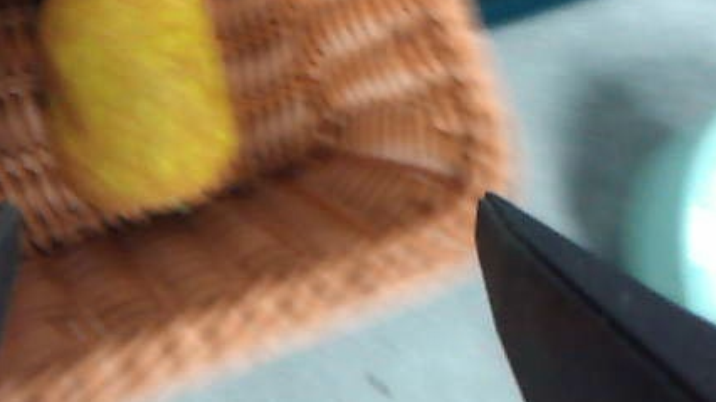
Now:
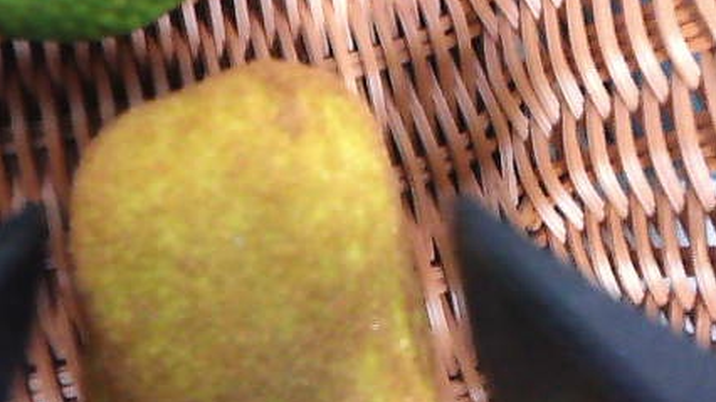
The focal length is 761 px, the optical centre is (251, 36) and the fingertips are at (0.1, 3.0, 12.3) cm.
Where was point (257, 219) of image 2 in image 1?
[135, 17]
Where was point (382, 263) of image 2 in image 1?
[197, 41]
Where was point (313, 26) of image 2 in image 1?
out of view
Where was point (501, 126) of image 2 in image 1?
[280, 18]
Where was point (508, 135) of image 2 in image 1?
[284, 22]
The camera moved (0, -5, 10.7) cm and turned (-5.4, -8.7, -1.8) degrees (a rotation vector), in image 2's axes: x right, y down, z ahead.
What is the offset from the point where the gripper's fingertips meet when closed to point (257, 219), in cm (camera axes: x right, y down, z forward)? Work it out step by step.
Same point in image 1: (135, 17)
Lens distortion: small
Without the rotation = (135, 17) rotated by (5.4, 8.7, 1.8) degrees = (253, -56)
Parallax in y = -56 − 219 = -275 px
Pixels from centre = -56 − 36 = -92 px
Depth = (focal length × move down − pixels from centre × move ahead) ÷ parallax = (761 × (-5) − (-92) × 10.7) ÷ (-275) = (-3805 − (-984.4)) ÷ (-275) = -2820.6 ÷ (-275) = 10.3 cm
Right of the camera = (x − centre x) × depth ÷ focal length = (257 − 251) × 10.3 ÷ 761 = 0.1 cm
Down from the camera = (y − centre y) × depth ÷ focal length = (219 − 36) × 10.3 ÷ 761 = 2.5 cm
From the fingertips = (right, down, depth) − fingertips = (0.1, 2.5, 10.3) − (0.1, 3.0, 12.3) = (0.0, -0.5, -2.0) cm
Between the fingers? maybe
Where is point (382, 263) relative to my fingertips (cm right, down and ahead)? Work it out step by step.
Same point in image 1: (197, 41)
Lens distortion: small
Without the rotation = (197, 41) rotated by (5.4, 8.7, 1.8) degrees = (314, -31)
Parallax in y = -31 − 263 = -294 px
Pixels from centre = -31 − 36 = -67 px
Depth = (focal length × move down − pixels from centre × move ahead) ÷ parallax = (761 × (-5) − (-67) × 10.7) ÷ (-294) = (-3805 − (-716.9)) ÷ (-294) = -3088.1 ÷ (-294) = 10.5 cm
Right of the camera = (x − centre x) × depth ÷ focal length = (382 − 251) × 10.5 ÷ 761 = 1.8 cm
Down from the camera = (y − centre y) × depth ÷ focal length = (263 − 36) × 10.5 ÷ 761 = 3.1 cm
From the fingertips = (right, down, depth) − fingertips = (1.8, 3.1, 10.5) − (0.1, 3.0, 12.3) = (1.7, 0.1, -1.8) cm
Between the fingers? yes
